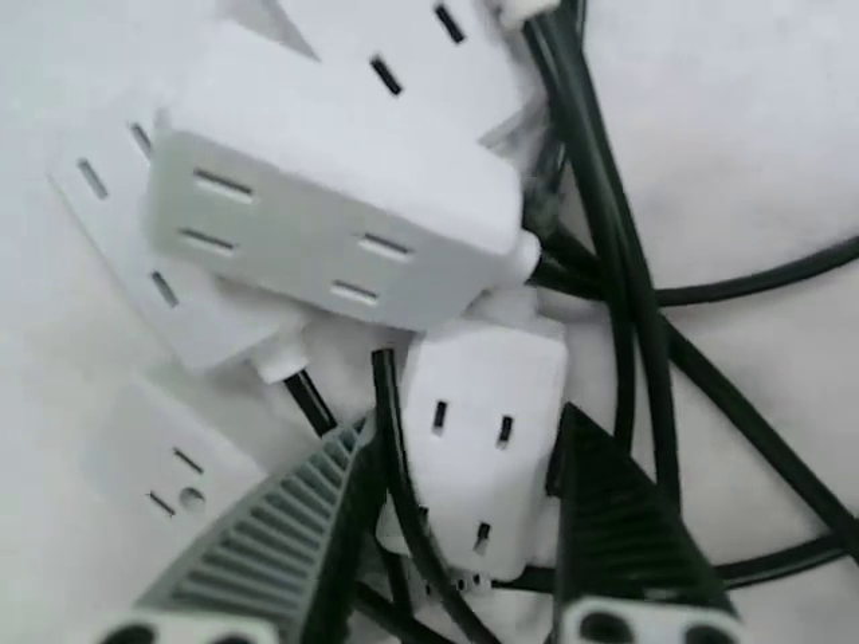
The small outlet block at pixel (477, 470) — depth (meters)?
0.109 m
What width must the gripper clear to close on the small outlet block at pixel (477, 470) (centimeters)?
2.6 cm
